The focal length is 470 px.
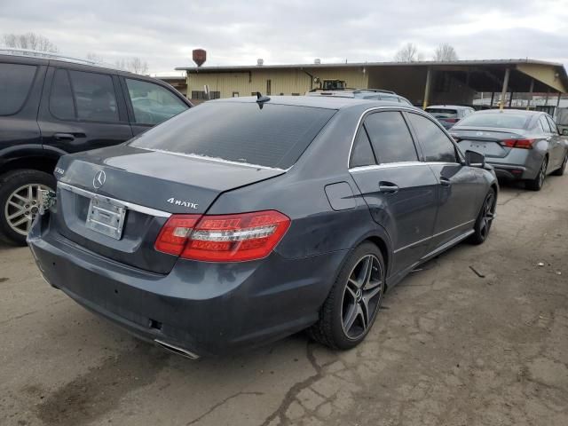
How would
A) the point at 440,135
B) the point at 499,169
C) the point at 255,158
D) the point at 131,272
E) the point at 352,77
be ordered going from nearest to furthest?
the point at 131,272 → the point at 255,158 → the point at 440,135 → the point at 499,169 → the point at 352,77

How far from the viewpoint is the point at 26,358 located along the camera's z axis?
2.83 metres

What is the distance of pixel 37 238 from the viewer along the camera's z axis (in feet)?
9.48

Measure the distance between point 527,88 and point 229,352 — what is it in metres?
41.1

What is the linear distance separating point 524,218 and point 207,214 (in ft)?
19.6

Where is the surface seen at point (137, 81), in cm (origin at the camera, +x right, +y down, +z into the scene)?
(-169, -152, 545)

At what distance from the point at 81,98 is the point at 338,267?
11.7 feet

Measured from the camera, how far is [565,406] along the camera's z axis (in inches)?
101

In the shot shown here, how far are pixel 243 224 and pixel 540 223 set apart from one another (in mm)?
5753

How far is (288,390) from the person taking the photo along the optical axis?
103 inches

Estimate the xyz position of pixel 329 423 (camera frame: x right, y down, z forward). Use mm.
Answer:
(228, 1052, 2363)

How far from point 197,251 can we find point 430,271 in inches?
119

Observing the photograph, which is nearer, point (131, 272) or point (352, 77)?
point (131, 272)

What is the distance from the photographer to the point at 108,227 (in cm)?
250

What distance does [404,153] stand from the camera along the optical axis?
143 inches

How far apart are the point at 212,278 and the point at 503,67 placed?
87.0ft

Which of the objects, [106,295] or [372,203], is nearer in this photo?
[106,295]

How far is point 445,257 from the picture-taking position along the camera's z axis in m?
5.00

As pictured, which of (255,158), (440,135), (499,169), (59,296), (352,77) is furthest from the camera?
(352,77)

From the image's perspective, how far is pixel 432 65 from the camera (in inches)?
993

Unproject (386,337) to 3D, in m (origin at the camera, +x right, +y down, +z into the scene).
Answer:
(0.70, 0.86, 3.25)

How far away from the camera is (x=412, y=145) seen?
378 centimetres

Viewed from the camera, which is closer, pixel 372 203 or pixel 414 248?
pixel 372 203
